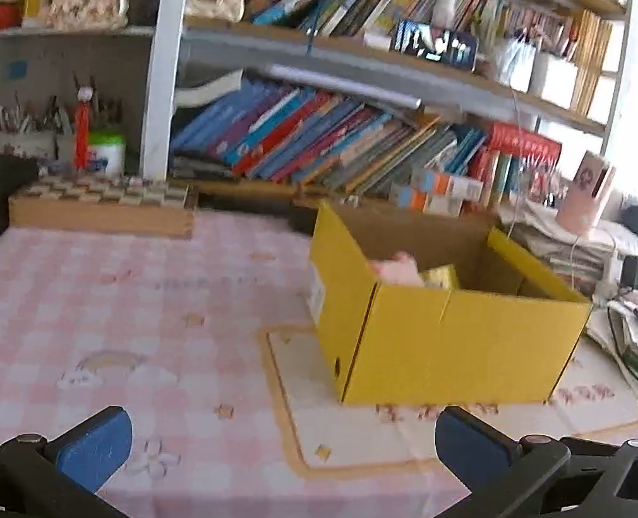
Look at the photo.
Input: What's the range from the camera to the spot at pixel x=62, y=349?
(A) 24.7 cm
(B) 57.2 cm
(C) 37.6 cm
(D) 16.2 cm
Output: (C) 37.6 cm
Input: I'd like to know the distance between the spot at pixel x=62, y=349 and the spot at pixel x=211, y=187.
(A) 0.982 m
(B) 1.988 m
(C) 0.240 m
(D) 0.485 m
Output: (D) 0.485 m
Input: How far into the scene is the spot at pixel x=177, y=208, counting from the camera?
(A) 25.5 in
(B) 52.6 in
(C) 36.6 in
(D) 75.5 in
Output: (A) 25.5 in
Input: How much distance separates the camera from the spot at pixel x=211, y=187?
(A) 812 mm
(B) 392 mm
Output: (A) 812 mm
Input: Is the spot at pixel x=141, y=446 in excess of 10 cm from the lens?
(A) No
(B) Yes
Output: (B) Yes
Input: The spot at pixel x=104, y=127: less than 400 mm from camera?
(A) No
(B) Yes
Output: (A) No
